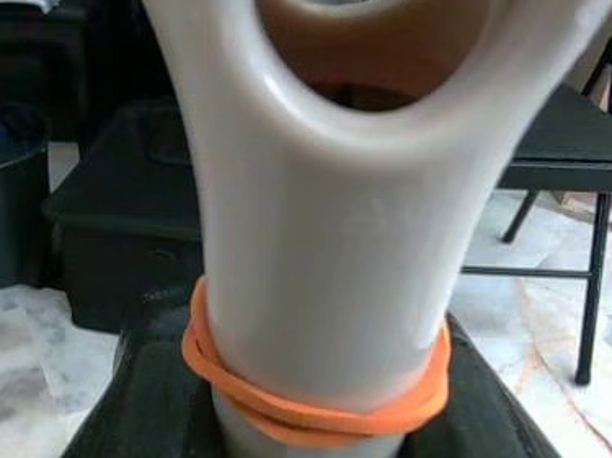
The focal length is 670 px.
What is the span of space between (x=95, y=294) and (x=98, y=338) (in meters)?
0.078

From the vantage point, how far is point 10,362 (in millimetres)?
985

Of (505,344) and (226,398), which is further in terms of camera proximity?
(505,344)

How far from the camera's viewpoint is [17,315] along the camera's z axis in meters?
1.067

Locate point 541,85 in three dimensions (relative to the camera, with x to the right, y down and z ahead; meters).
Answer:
(0.022, -0.013, 0.065)

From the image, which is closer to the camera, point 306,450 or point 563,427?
point 306,450

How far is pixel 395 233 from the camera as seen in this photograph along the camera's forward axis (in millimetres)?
65

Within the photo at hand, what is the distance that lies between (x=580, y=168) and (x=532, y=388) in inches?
14.70

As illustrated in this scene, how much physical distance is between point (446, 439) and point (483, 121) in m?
0.031

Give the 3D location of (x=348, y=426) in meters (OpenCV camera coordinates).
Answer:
(0.004, 0.018, 0.060)

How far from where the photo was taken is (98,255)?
98.3 centimetres

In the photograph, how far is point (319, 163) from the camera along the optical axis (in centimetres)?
6.1

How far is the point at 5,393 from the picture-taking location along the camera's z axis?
3.080 ft

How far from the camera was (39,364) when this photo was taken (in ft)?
3.248

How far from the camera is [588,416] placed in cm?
103.6

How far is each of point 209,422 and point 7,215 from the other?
1095 mm
